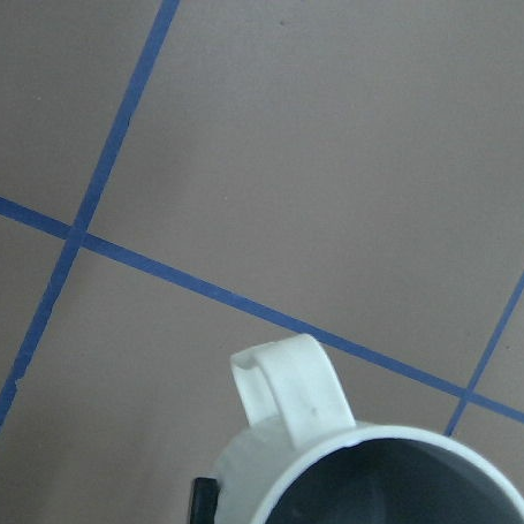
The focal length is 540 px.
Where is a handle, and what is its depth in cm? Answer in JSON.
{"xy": [286, 379], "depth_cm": 16.0}
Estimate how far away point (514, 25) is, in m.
0.426
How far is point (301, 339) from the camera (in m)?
0.167
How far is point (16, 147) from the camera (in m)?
0.320
